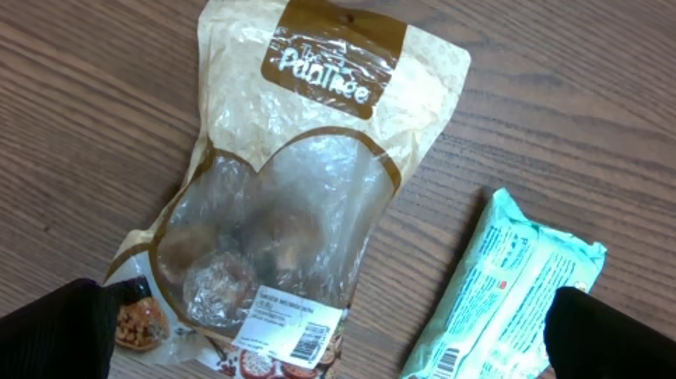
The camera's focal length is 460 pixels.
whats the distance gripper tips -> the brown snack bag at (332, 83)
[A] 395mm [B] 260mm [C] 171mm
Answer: C
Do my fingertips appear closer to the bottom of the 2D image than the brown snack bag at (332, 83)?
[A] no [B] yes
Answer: B
